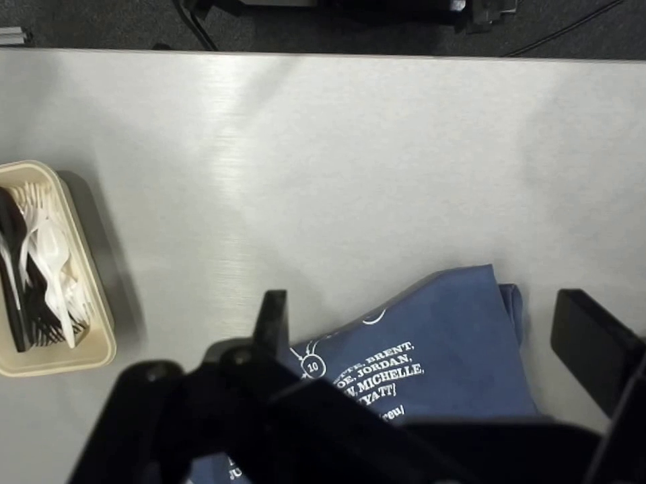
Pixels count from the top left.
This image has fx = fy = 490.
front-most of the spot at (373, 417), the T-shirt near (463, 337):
spot at (373, 417)
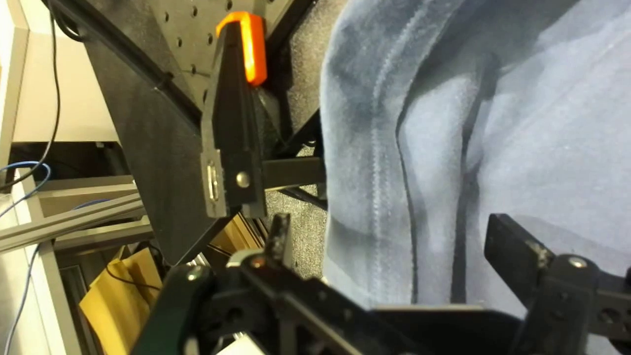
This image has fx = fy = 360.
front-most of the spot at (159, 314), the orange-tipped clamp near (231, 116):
spot at (159, 314)
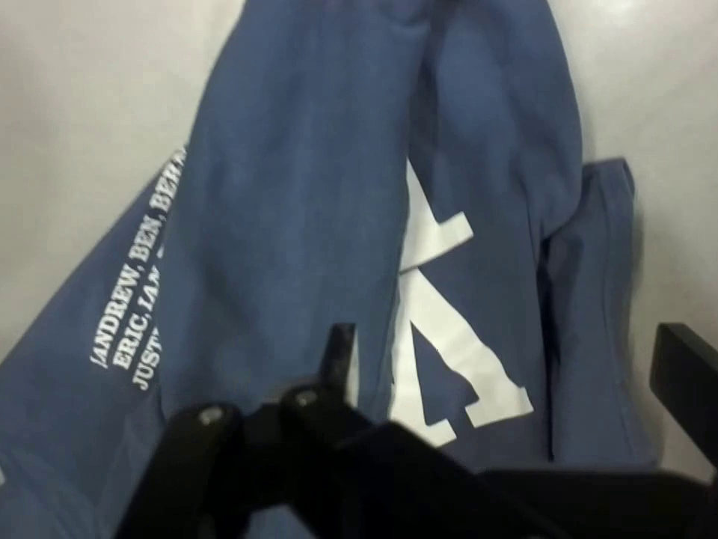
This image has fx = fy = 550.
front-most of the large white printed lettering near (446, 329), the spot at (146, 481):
spot at (146, 481)
